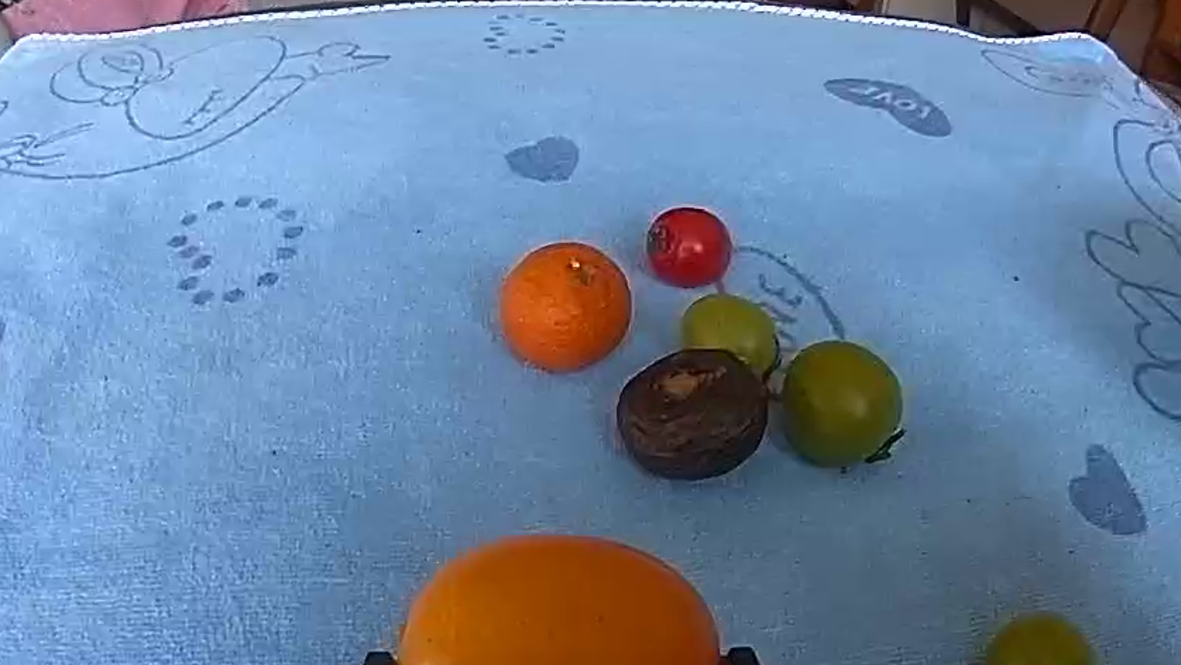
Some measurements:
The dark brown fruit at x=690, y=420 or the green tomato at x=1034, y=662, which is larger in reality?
The dark brown fruit.
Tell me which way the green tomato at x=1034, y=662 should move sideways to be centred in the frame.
Left.
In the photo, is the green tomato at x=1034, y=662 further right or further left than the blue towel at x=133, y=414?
Right.
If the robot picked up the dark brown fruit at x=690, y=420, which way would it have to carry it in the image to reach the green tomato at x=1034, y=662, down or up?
Down.
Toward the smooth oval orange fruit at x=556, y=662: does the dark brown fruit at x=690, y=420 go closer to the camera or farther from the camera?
Closer.
